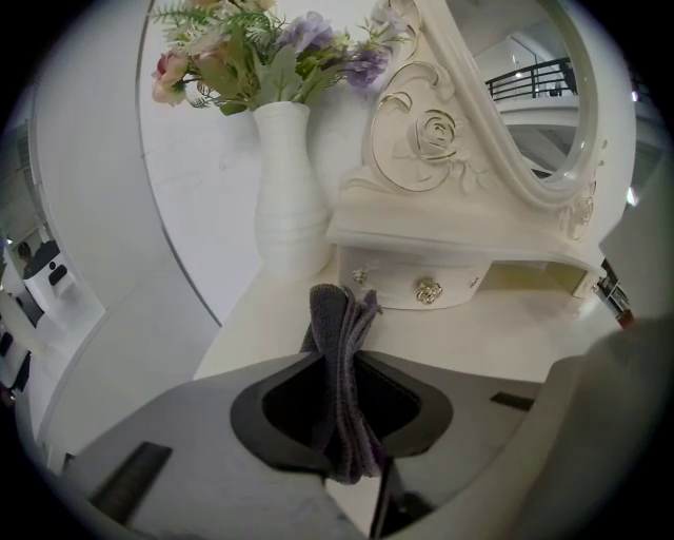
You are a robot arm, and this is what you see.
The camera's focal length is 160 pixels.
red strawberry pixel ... No red strawberry in view
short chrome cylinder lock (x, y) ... Not in the image
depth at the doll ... No doll visible
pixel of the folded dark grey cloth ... (340, 353)
